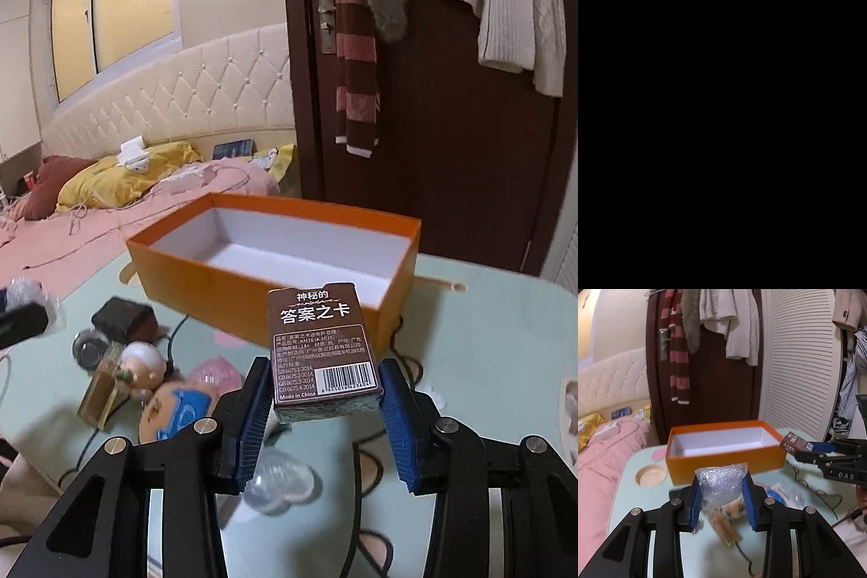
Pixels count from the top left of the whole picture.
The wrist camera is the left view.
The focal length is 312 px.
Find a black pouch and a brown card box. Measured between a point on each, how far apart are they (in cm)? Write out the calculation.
Black pouch: at (125, 321), depth ≈ 21.3 cm
Brown card box: at (321, 348), depth ≈ 11.1 cm
Difference across the image ≈ 15.8 cm
Depth difference = 21.3 - 11.1 = 10.2 cm
Total distance = sqrt(difference across the image^2 + depth difference^2) = sqrt(15.8^2 + 10.2^2) = 18.8 cm
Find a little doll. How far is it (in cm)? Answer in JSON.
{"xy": [142, 362], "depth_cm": 17.8}
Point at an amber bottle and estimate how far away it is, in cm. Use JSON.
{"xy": [101, 392], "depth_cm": 17.1}
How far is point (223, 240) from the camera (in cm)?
35.8
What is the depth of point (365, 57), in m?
0.562
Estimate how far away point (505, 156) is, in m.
0.668
